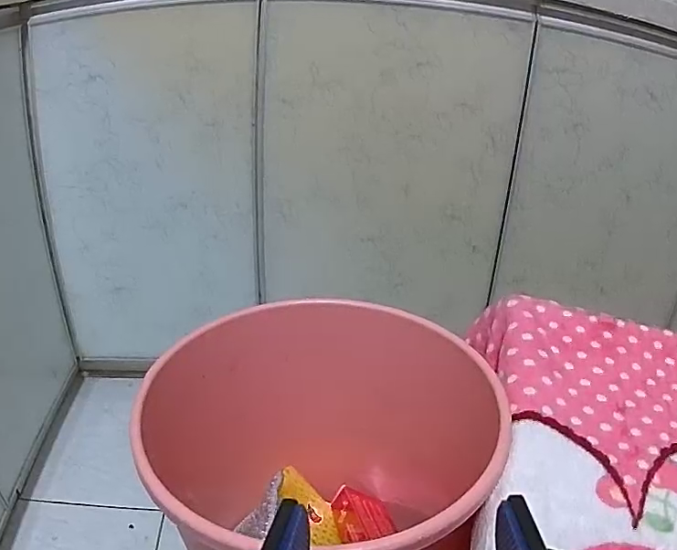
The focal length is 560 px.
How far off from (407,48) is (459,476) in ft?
2.006

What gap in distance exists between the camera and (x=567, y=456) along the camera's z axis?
282mm

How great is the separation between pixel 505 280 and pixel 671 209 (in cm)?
33.1

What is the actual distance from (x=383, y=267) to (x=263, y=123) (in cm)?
30.5

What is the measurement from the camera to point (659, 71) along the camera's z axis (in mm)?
753

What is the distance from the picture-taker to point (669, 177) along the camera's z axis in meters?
0.836

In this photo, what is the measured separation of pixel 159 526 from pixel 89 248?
47.0 centimetres

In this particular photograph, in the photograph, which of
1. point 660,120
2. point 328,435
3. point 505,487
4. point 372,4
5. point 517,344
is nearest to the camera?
point 505,487

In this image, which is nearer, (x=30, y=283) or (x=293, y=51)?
(x=293, y=51)

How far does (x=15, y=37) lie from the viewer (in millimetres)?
702

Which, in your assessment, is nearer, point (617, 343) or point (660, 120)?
point (617, 343)

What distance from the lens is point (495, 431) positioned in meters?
0.300

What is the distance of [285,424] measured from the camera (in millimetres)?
439

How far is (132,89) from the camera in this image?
77.9 centimetres

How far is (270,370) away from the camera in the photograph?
41.8cm

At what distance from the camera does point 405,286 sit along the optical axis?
3.105ft

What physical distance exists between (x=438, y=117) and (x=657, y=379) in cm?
56.0

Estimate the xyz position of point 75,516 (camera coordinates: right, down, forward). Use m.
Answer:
(-0.424, 0.354, 0.755)

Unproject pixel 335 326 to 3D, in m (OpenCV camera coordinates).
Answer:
(-0.002, 0.038, 0.413)

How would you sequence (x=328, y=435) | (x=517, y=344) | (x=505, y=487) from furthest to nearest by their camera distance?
1. (x=328, y=435)
2. (x=517, y=344)
3. (x=505, y=487)

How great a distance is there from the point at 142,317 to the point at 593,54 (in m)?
0.864

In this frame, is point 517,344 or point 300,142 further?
point 300,142

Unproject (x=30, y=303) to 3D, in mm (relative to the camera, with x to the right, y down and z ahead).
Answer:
(-507, 27, 830)
